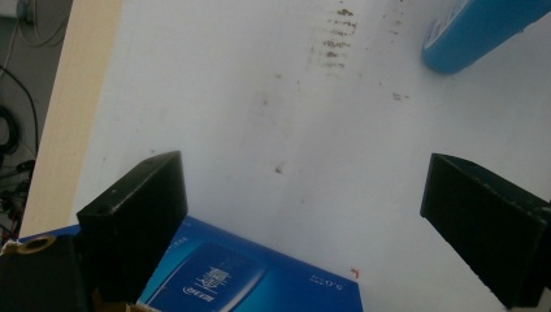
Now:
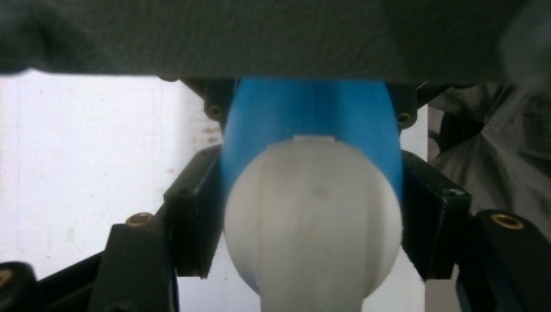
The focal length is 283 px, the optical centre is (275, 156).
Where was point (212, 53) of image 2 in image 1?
moved
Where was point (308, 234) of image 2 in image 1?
out of view
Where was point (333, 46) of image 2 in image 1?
moved
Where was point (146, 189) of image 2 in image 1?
[247, 88]
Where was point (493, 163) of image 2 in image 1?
out of view
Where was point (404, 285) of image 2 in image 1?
hidden
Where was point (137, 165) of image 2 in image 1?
[245, 62]
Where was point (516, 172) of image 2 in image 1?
out of view
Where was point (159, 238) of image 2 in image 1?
on the gripper
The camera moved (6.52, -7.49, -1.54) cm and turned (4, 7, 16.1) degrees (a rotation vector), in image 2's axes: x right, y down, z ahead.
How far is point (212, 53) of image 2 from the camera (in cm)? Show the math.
In image 1: it moved, so can't triangulate
Estimated depth ≈ 3.4 cm
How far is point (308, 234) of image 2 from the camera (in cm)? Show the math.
In image 1: out of view, so can't triangulate
Estimated depth ≈ 5.2 cm
